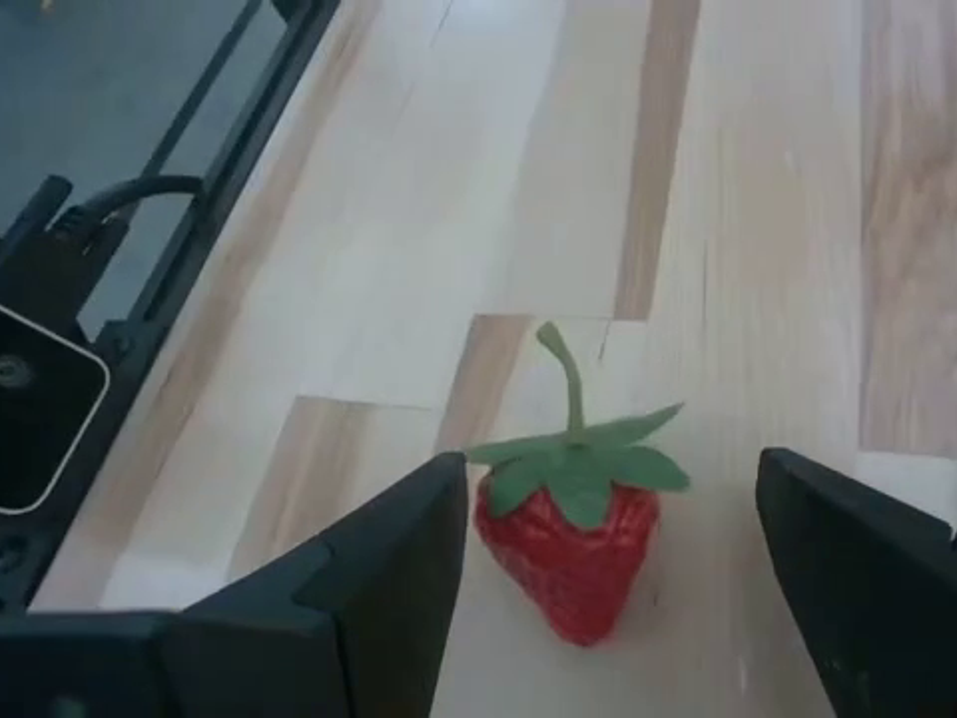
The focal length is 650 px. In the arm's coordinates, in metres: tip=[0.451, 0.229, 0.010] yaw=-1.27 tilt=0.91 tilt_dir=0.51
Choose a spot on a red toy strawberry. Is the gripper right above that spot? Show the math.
Red toy strawberry: pixel (571, 559)
Where the gripper would land: (615, 473)
Offset right in the picture ≈ -0.006 m
Offset up in the picture ≈ -0.016 m
Picture right, in the arm's axes = (cos(yaw), sin(yaw)) = (cos(-1.27), sin(-1.27)) = (0.296, -0.955)
Picture up, in the arm's axes = (-sin(yaw), cos(yaw)) = (0.955, 0.296)
Move = offset right × picture right + offset up × picture up = -0.006 × (0.296, -0.955) + (-0.016) × (0.955, 0.296) = (-0.017, 0.001) m
New position = tip + move = (0.451, 0.229) + (-0.017, 0.001) = (0.434, 0.230) m
Length of the move = √((-0.017)² + 0.001²) = 0.017 m
Lined up (within 0.02 m)? 0.017 < 0.02, so yes
